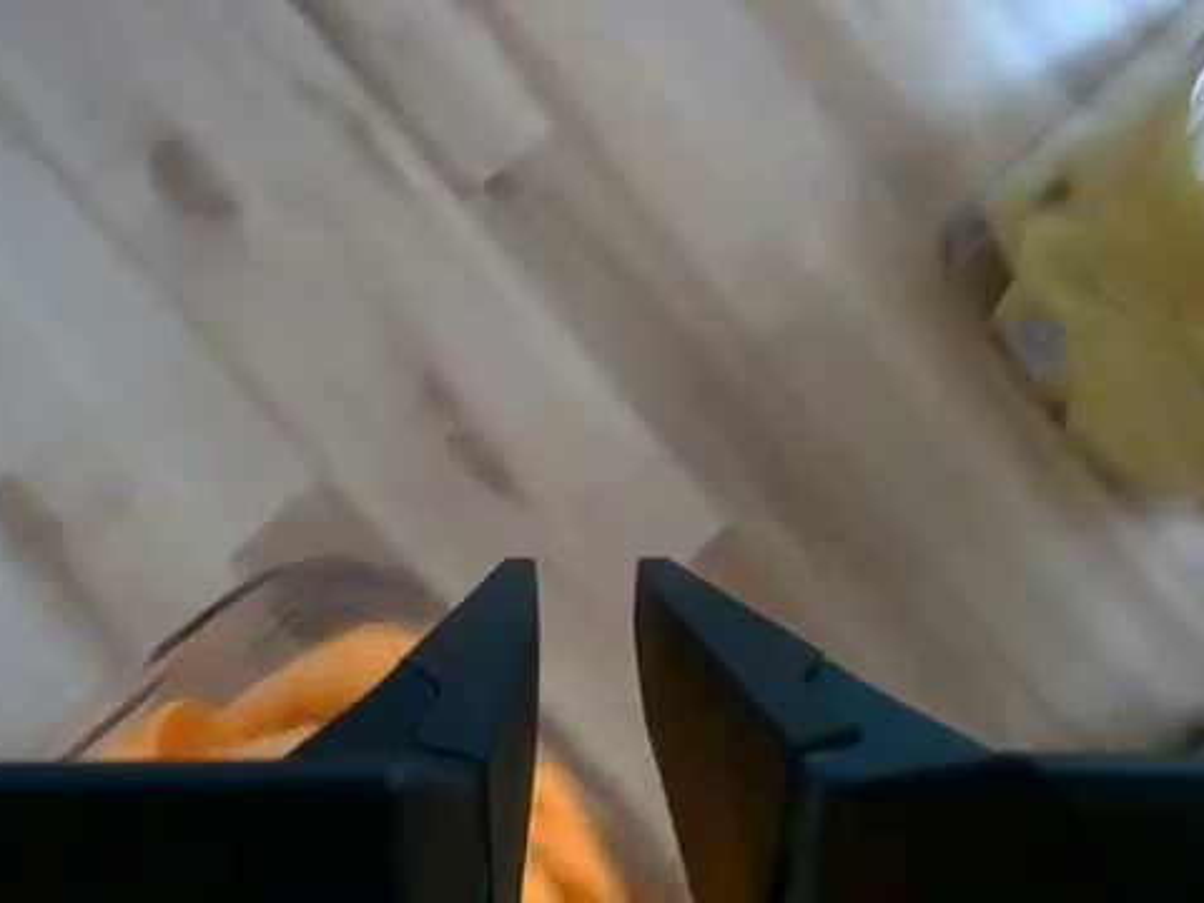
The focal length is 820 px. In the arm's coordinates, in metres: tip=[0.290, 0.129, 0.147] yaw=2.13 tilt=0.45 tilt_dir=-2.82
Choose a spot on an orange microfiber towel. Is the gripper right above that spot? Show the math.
Orange microfiber towel: at (194, 731)
Going straight down, the gripper lands at: (496, 547)
Offset right in the image ≈ -0.084 m
Offset up in the image ≈ -0.048 m
Image right, in the arm's axes = (cos(yaw), sin(yaw)) = (cos(2.13), sin(2.13)) = (-0.531, 0.848)
Image up, in the arm's axes = (-sin(yaw), cos(yaw)) = (-0.848, -0.531)
Move = offset right · image right + offset up · image up = -0.084 · (-0.531, 0.848) + (-0.048) · (-0.848, -0.531) = (0.085, -0.046) m
New position = tip + move = (0.290, 0.129) + (0.085, -0.046) = (0.375, 0.083) m
Distance to move = √(0.085² + (-0.046)²) = 0.097 m
Lined up (within 0.02 m)? 0.097 ≥ 0.02, so no
